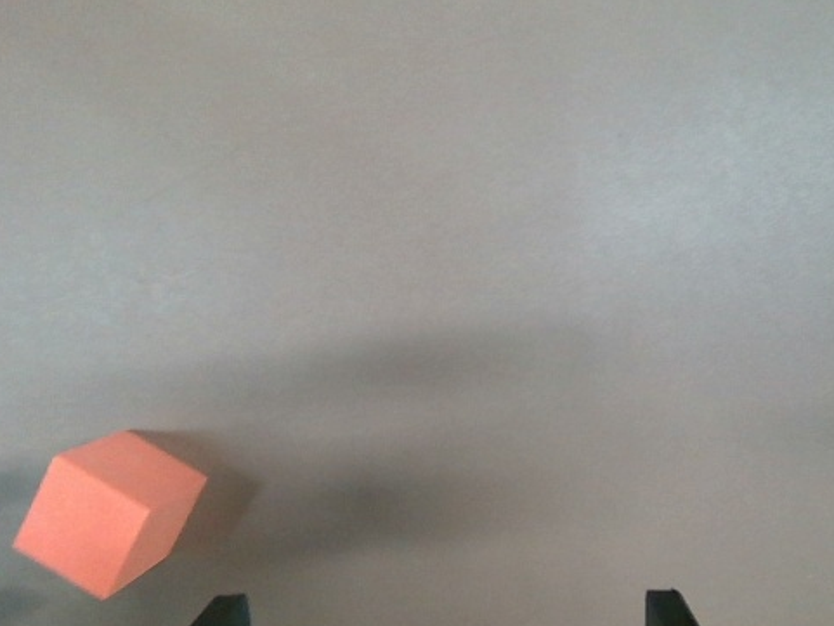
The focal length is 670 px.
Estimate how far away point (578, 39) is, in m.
0.36
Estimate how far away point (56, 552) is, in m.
0.35
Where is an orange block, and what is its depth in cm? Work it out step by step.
Position in the image: (115, 502)
Edge pixels: (68, 578), (148, 442)
Apparent size = √((148 − 68)² + (578 − 442)²) = 158 px
Real size ≈ 8.4 cm
Distance from the camera = focal length × real size / apparent size = 670 × 8.4 / 158 = 35.6 cm
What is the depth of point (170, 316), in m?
0.40
